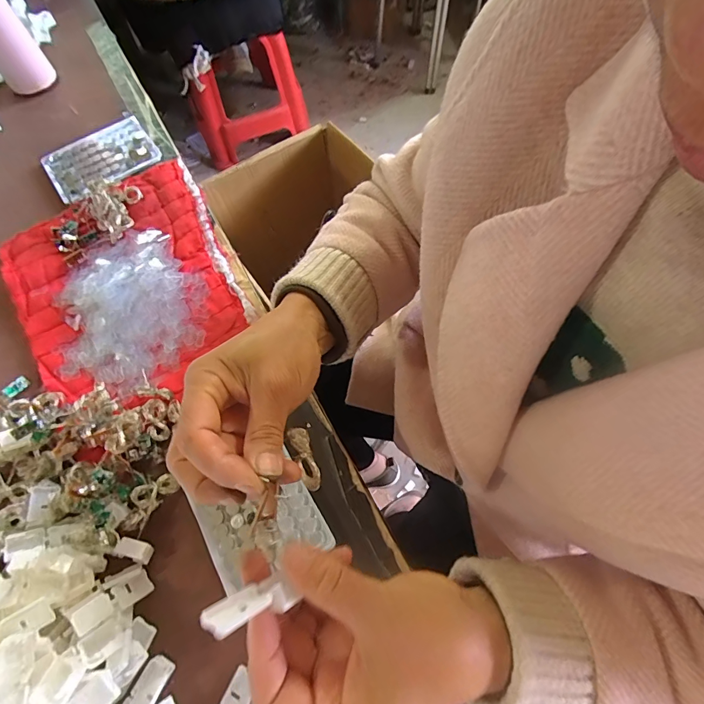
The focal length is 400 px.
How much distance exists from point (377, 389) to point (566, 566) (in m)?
0.293

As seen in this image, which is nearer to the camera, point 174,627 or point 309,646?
point 309,646

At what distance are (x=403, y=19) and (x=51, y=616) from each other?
219.4 cm

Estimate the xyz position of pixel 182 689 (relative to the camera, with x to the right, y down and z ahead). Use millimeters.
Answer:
(-127, 252, 299)

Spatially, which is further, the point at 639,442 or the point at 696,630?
the point at 696,630

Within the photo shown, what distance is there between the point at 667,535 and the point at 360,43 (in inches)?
83.54

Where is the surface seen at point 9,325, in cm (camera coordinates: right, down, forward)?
(-36.2, -2.8, 42.3)

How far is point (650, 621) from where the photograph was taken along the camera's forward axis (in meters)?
0.222

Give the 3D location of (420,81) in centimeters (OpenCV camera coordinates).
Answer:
(27.7, -108.8, 161.1)

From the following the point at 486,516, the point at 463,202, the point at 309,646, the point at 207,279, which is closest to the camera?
the point at 309,646

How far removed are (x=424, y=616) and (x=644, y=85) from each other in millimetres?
243

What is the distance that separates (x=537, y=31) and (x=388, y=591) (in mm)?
278

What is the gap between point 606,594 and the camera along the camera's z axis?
0.231 m

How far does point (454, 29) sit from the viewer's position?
5.187 feet

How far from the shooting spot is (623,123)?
0.512 ft

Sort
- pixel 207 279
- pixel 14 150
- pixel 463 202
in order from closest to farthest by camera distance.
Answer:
pixel 463 202
pixel 207 279
pixel 14 150

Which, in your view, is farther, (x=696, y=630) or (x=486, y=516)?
(x=486, y=516)

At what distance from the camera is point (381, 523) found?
0.338m

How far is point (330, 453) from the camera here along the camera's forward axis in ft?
1.194

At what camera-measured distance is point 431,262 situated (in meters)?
0.262

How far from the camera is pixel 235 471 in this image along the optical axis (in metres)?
0.198

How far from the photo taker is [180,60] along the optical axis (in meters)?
1.223

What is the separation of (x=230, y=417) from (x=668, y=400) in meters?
0.222
